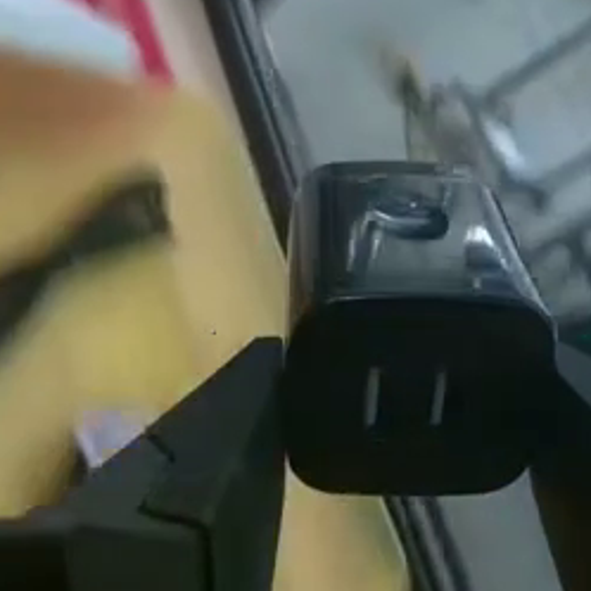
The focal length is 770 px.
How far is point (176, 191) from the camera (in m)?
0.399
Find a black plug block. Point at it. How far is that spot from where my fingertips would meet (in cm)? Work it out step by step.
Where the fingertips would meet: pixel (408, 365), depth ~ 10.9 cm
Black plug block: pixel (416, 316), depth ~ 9.0 cm
Ahead = object depth - fingertip depth = 9.0 - 10.9 = -1.9 cm
Right of the fingertips ~ -0.1 cm
Down from the fingertips ~ -0.9 cm
Distance = sqrt(ahead**2 + right**2 + down**2) = sqrt((-1.9)**2 + (-0.1)**2 + (-0.9)**2) = 2.1 cm
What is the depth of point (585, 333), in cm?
274.0
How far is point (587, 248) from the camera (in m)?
2.962
